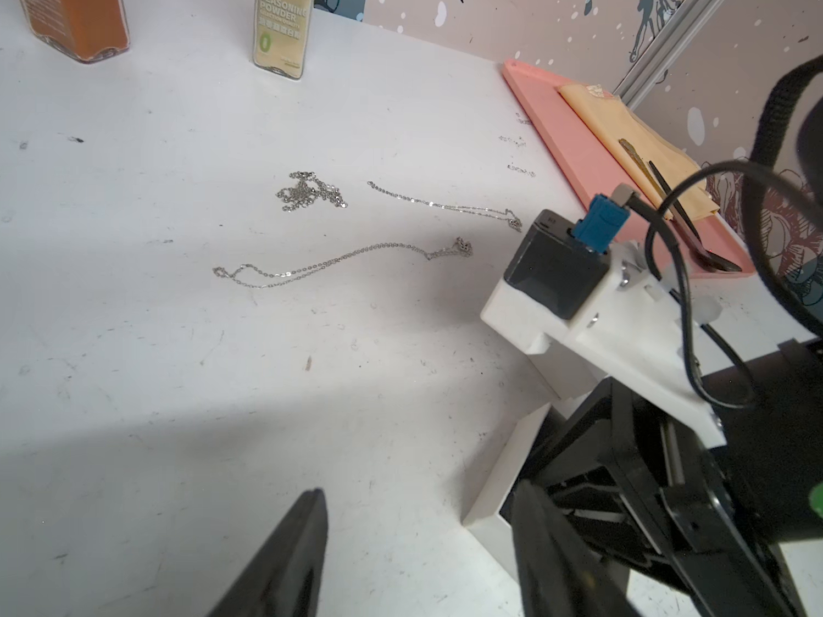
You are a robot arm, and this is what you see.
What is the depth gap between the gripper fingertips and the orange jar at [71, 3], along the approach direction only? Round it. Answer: 22 cm
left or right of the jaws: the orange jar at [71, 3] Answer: left
